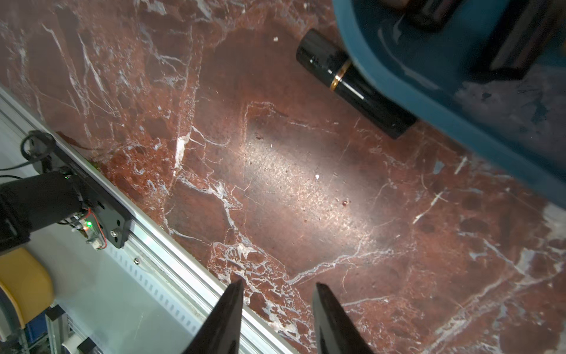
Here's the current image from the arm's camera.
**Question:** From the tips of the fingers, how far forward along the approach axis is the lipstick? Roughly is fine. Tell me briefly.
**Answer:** The lipstick: 0.06 meters.

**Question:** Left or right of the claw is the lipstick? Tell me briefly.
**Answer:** Right, no doubt.

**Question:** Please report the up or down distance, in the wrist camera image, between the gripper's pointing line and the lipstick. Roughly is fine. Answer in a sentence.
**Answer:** Go 0.08 meters up.

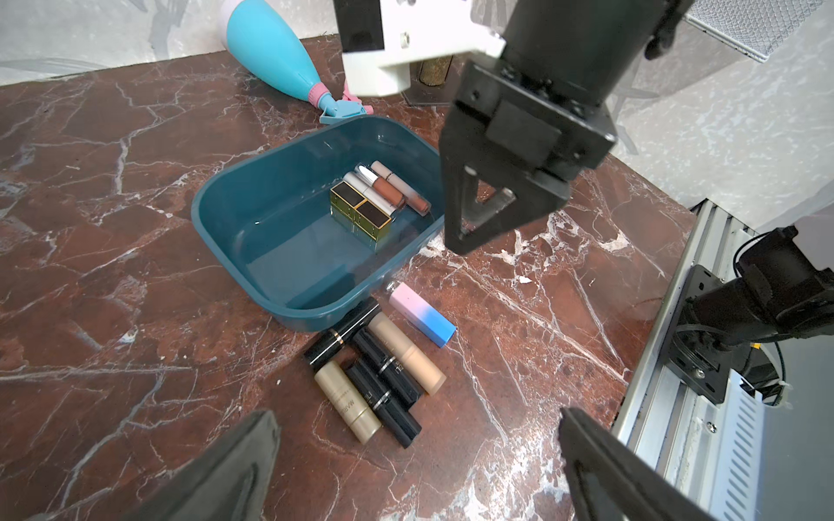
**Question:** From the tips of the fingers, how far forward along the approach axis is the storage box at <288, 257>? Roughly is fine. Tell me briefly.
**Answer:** The storage box at <288, 257>: 0.21 meters.

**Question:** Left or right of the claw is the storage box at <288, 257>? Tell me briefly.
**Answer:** Left, no doubt.

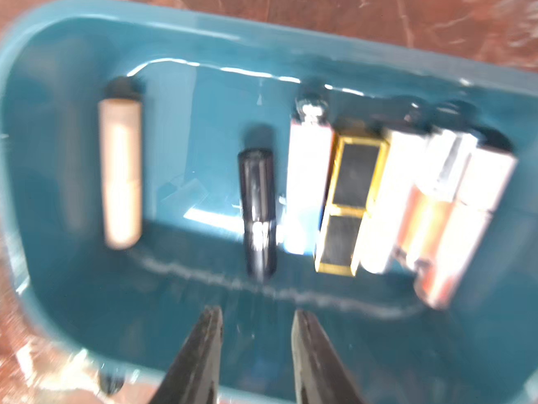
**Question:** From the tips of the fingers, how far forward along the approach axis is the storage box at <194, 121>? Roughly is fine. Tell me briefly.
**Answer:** The storage box at <194, 121>: 0.09 meters.

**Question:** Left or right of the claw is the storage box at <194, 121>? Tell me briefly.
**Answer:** Left, no doubt.

